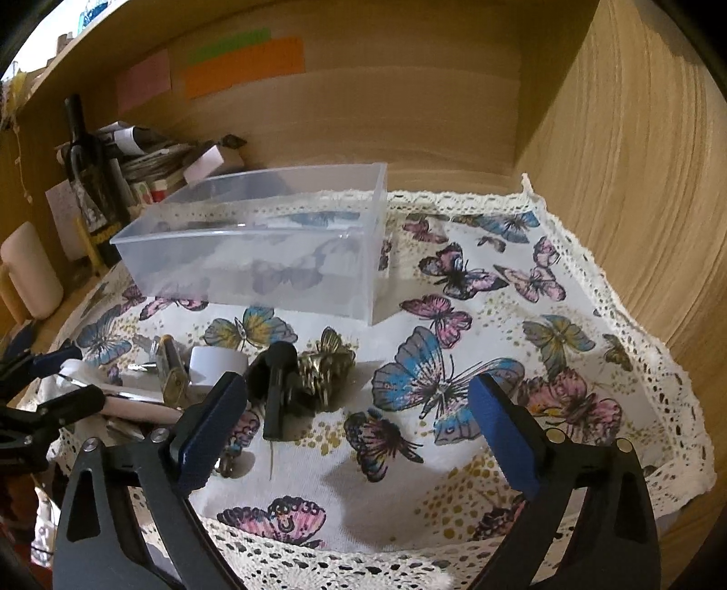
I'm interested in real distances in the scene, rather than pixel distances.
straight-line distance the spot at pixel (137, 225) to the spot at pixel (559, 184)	472 millimetres
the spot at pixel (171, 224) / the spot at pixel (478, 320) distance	353 millimetres
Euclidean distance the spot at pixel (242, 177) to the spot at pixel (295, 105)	150 millimetres
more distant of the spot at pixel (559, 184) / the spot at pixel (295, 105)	the spot at pixel (295, 105)
